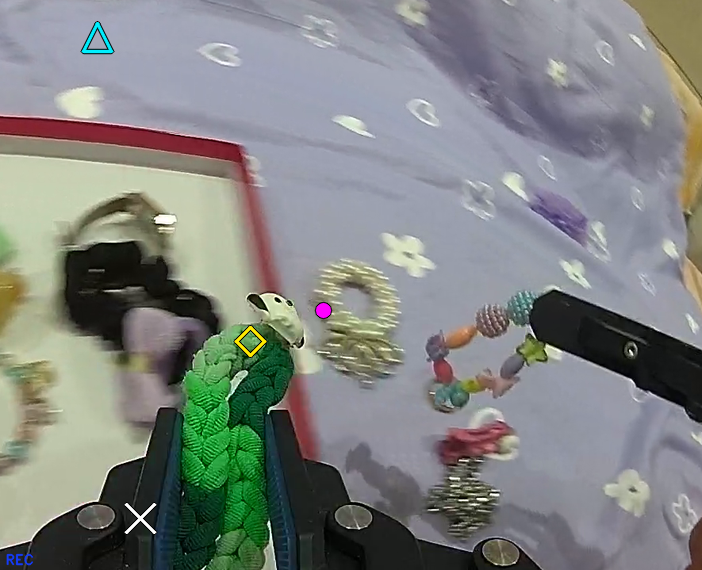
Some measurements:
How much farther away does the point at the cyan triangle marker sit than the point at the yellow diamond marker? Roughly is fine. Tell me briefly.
I'd say 0.23 m.
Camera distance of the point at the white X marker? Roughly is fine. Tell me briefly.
Its depth is about 0.07 m.
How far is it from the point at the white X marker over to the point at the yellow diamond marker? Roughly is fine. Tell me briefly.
approx 0.06 m
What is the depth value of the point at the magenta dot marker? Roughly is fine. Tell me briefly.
0.29 m.
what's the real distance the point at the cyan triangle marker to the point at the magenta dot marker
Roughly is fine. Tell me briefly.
The distance is about 0.32 m.
